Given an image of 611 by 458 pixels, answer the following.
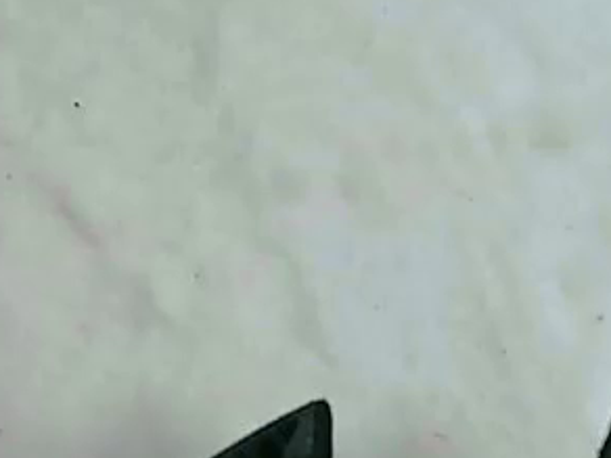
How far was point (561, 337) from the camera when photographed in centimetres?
20.4

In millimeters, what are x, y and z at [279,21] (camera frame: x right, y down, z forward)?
(-6, -52, 245)

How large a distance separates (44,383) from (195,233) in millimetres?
47

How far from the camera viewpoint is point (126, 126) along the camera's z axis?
0.770 feet

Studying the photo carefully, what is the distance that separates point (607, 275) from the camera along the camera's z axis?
0.210 metres

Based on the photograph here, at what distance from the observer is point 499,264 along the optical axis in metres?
0.212

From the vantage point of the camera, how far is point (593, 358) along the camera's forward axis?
0.202m

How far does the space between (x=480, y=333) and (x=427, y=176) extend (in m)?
0.041

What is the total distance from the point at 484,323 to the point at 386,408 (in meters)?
0.030

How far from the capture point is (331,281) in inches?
8.39

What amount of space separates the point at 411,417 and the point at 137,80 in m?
0.108

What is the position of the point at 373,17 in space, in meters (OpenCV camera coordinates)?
(0.017, -0.053, 0.244)

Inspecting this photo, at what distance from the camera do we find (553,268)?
212 mm

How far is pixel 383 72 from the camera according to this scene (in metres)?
0.237

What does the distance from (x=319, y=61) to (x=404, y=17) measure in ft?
0.082

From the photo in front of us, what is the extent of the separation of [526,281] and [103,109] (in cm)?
10.9

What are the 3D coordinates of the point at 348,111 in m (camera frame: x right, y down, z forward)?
(0.011, -0.028, 0.233)

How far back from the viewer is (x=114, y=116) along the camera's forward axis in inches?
9.29
